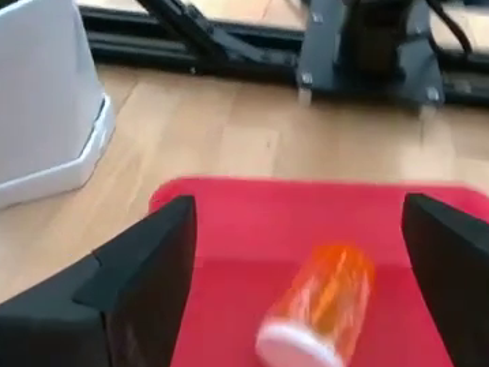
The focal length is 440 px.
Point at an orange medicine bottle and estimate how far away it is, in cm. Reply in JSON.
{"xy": [312, 324], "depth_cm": 19.9}
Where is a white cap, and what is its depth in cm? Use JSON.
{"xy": [305, 364], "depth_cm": 19.7}
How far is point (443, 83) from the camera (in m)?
0.384
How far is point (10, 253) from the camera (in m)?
0.278
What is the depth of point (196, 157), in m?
0.342
